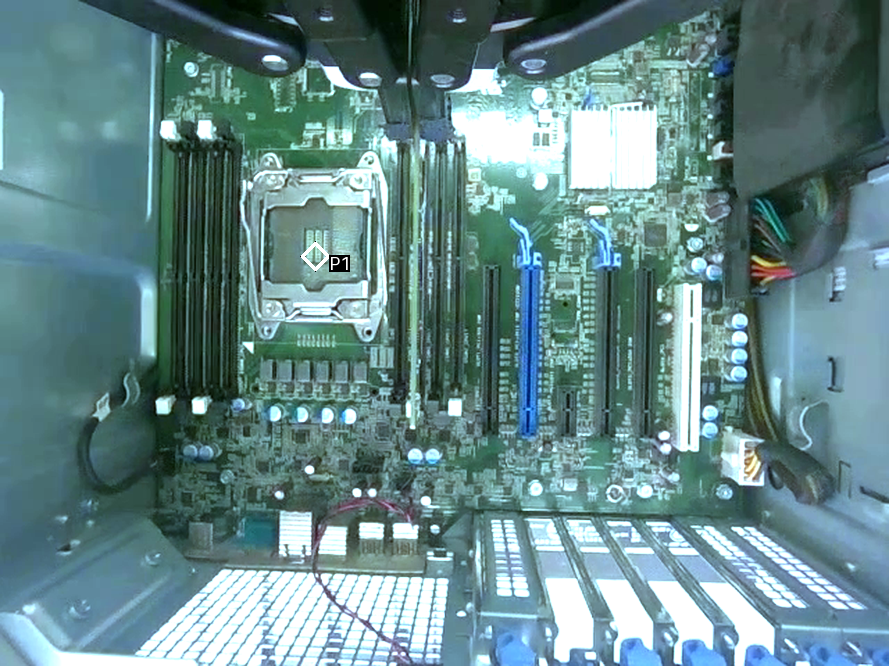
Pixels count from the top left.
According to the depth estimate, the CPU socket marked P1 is 0.299m from the camera.
